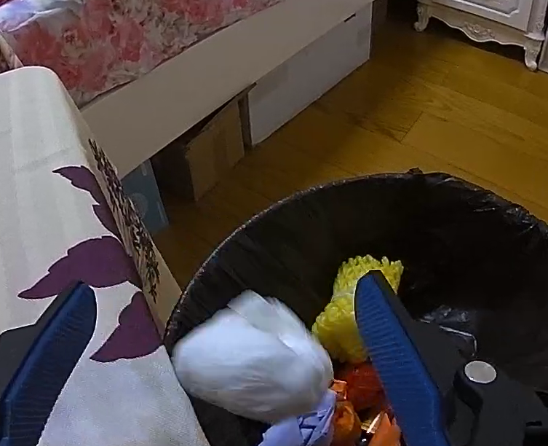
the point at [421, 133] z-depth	122.0cm
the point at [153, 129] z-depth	78.7cm
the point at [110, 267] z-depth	17.9cm
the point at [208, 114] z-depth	89.5cm
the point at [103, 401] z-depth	13.9cm
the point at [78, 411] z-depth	13.5cm
